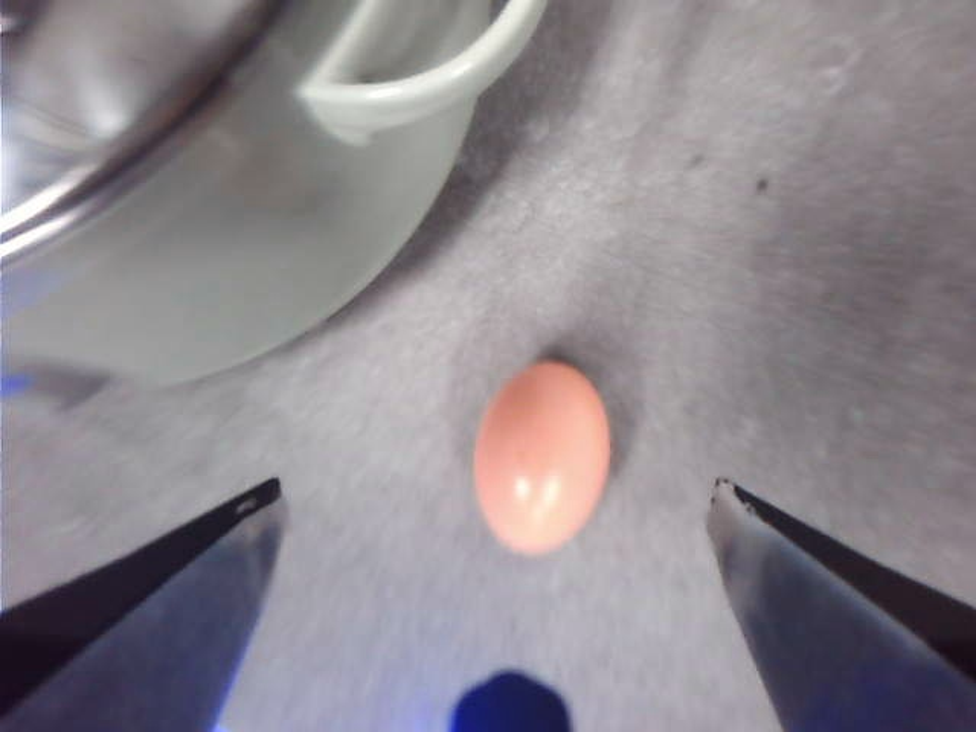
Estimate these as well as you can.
Operator: Quick one: depth of the lid at 99,77? A rough figure will do. Say it as you would aloud.
Robot: Twenty-seven centimetres.
Operator: what's the in-plane offset to the lid at 99,77 from the tool tip's line
A rough figure will do. Say it as you would aloud.
Robot: Sixteen centimetres left / eight centimetres up.
Operator: how far ahead of the gripper tips is the egg at 543,435 along its axis
A rough figure will do. Say it as you would aloud.
Robot: Seven centimetres.
Operator: so is the egg at 543,435 left of the tool tip or what
Answer yes or no.
Robot: No.
